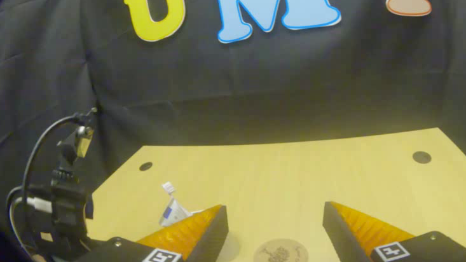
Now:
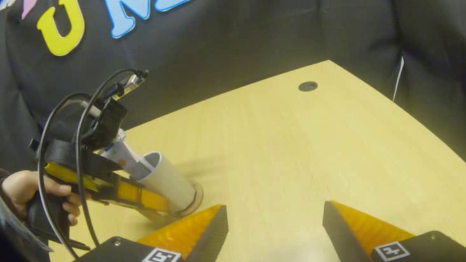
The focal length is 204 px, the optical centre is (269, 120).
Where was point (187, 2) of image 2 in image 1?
[324, 27]
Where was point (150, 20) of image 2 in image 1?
[272, 34]
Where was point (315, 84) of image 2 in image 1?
[429, 157]
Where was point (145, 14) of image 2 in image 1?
[267, 26]
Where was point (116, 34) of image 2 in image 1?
[223, 37]
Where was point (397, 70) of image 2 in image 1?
out of view
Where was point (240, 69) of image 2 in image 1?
[357, 117]
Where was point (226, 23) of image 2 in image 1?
[358, 64]
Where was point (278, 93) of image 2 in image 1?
[393, 155]
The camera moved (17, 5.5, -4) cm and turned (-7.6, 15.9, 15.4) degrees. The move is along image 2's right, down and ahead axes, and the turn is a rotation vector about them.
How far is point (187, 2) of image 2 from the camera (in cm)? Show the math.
In image 1: (324, 27)
Lens distortion: too large to triangulate
Depth by eye ≈ 48.1 cm
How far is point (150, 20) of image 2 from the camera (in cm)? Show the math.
In image 1: (272, 34)
Lens distortion: too large to triangulate
Depth by eye ≈ 49.2 cm
